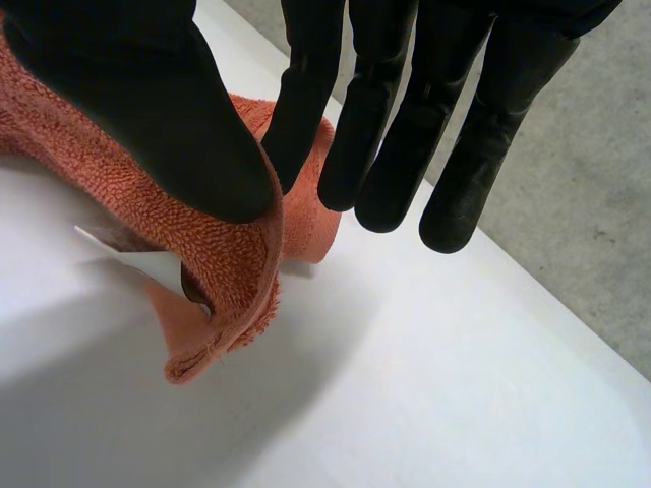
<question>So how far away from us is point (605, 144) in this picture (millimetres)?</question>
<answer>534 millimetres.</answer>
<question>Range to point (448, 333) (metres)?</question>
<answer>0.34 metres.</answer>
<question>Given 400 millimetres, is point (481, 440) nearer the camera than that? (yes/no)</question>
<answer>Yes.</answer>
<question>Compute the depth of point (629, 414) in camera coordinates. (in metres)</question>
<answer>0.43 metres.</answer>
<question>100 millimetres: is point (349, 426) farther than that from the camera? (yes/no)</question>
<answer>Yes.</answer>
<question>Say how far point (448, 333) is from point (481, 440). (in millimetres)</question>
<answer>87 millimetres.</answer>
